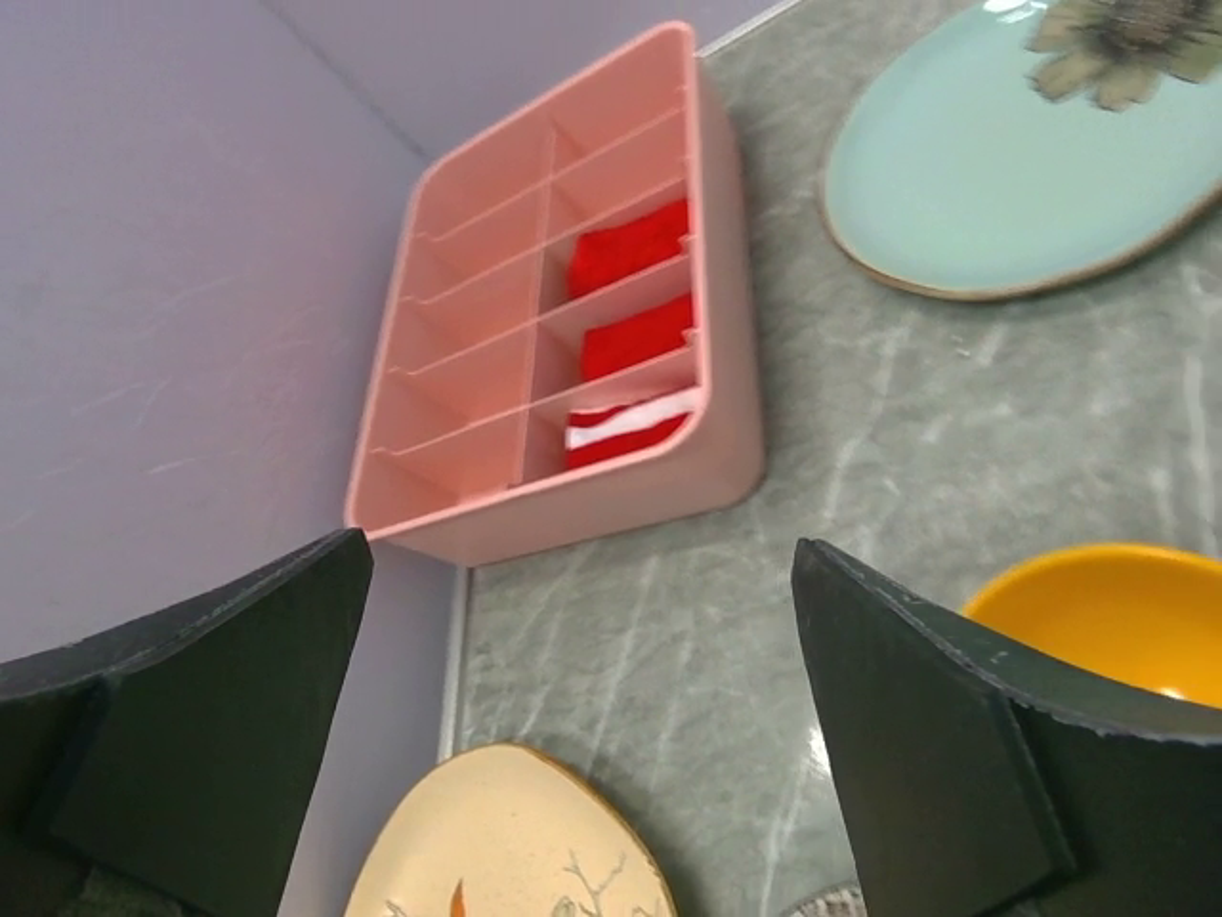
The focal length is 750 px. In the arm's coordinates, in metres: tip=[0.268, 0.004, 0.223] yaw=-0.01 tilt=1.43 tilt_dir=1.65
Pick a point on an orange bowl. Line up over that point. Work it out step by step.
Orange bowl: pixel (1127, 612)
Going straight down, the gripper lands at: (875, 731)
Offset right in the image ≈ 0.097 m
Offset up in the image ≈ 0.022 m
Image right, in the arm's axes = (cos(yaw), sin(yaw)) = (cos(-0.01), sin(-0.01)) = (1.000, -0.010)
Image up, in the arm's axes = (-sin(yaw), cos(yaw)) = (0.010, 1.000)
Move = offset right × image right + offset up × image up = 0.097 × (1.000, -0.010) + 0.022 × (0.010, 1.000) = (0.097, 0.021) m
New position = tip + move = (0.268, 0.004) + (0.097, 0.021) = (0.365, 0.025) m
Distance to move = √(0.097² + 0.021²) = 0.099 m
Lined up before moving (within 0.02 m)? 0.099 ≥ 0.02, so no
